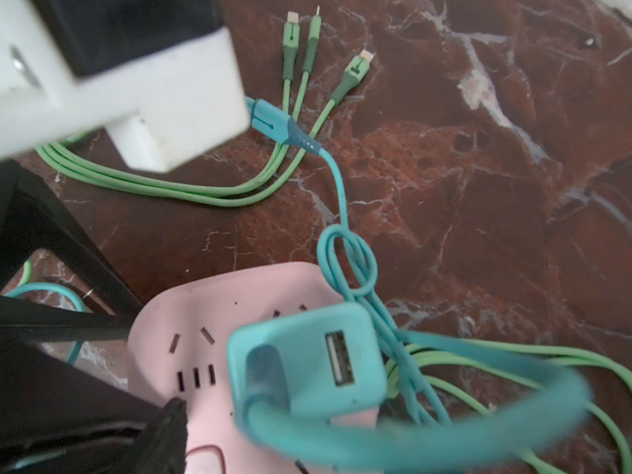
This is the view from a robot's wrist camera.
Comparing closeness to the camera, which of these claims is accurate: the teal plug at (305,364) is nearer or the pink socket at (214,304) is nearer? The teal plug is nearer.
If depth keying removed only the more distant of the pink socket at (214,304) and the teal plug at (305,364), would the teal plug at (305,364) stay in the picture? Yes.
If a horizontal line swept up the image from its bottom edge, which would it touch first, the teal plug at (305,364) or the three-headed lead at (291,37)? The teal plug.
